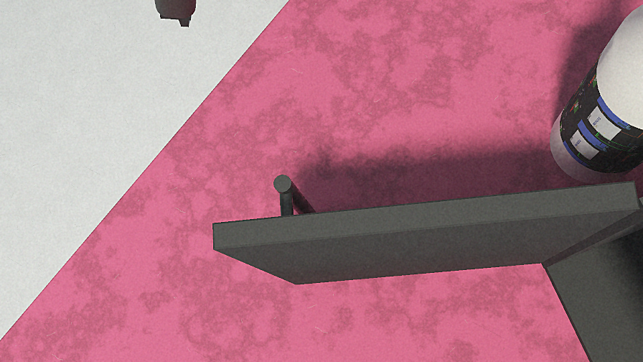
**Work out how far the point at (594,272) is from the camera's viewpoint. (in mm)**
about 534 millimetres

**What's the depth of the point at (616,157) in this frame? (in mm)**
about 480 millimetres

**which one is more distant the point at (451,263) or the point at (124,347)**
the point at (124,347)

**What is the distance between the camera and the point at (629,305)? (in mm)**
about 524 millimetres

